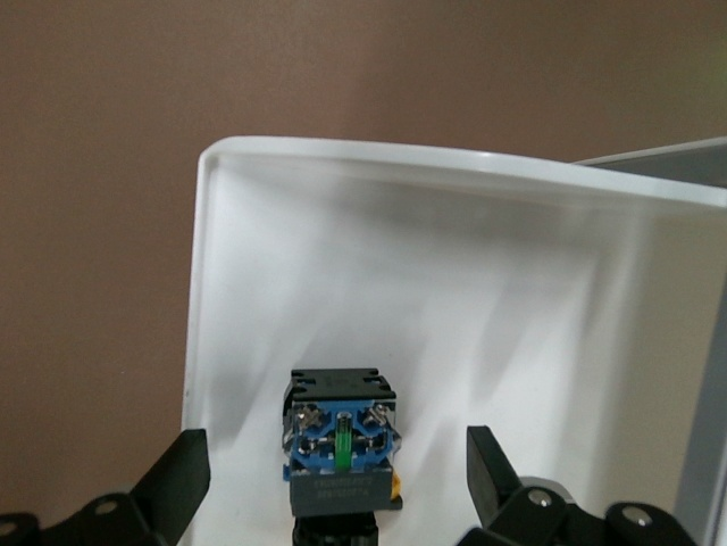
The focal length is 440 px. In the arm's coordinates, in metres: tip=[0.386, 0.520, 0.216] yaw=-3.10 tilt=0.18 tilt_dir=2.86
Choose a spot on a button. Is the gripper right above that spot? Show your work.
Button: pixel (339, 482)
Where the gripper would land: (337, 435)
Error right in the image ≈ -0.002 m
Error up in the image ≈ -0.001 m
Image right, in the arm's axes = (cos(yaw), sin(yaw)) = (cos(-3.10), sin(-3.10)) = (-0.999, -0.042)
Image up, in the arm's axes = (-sin(yaw), cos(yaw)) = (0.042, -0.999)
Move = error right × image right + error up × image up = -0.002 × (-0.999, -0.042) + (-0.001) × (0.042, -0.999) = (0.002, 0.001) m
Goal = tip + move = (0.386, 0.520) + (0.002, 0.001) = (0.388, 0.521) m
Length of the move = √(0.002² + 0.001²) = 0.002 m
Lined up (within 0.02 m)? 0.002 < 0.02, so yes
